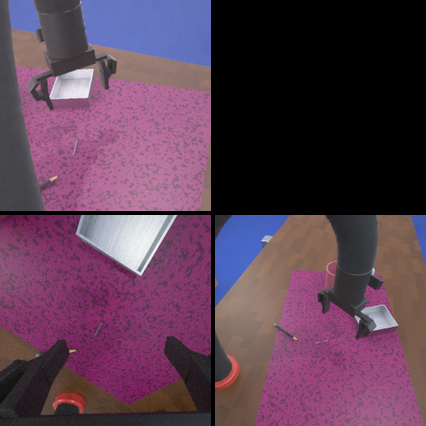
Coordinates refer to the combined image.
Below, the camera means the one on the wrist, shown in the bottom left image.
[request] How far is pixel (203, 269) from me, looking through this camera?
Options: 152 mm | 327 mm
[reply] 152 mm
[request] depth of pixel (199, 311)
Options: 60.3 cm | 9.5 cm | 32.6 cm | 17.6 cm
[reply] 17.6 cm
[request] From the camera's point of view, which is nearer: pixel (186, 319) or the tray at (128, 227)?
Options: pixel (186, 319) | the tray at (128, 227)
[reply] the tray at (128, 227)
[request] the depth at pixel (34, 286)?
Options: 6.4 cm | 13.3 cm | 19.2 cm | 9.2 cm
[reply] 19.2 cm
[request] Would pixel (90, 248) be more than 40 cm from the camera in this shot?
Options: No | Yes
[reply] No
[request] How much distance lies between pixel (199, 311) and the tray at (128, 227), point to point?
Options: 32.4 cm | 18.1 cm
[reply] 18.1 cm
